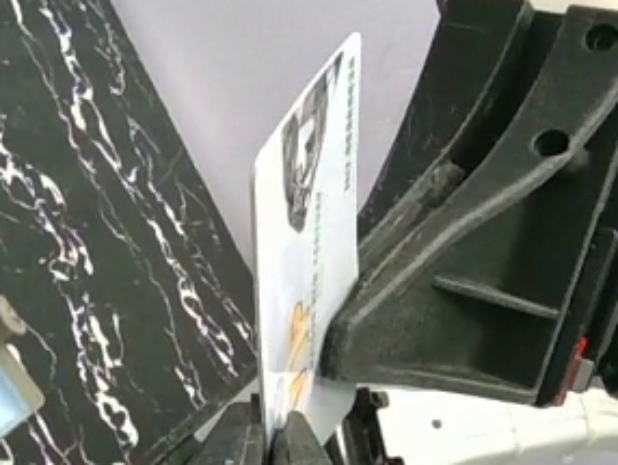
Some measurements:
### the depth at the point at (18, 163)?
approximately 58.1 centimeters

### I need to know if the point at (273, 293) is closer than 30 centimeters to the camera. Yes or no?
yes

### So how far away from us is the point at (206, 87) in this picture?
approximately 82.5 centimeters

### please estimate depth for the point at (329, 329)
approximately 16.2 centimeters

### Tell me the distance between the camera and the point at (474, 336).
approximately 20.6 centimeters

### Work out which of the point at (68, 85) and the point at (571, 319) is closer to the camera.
the point at (571, 319)

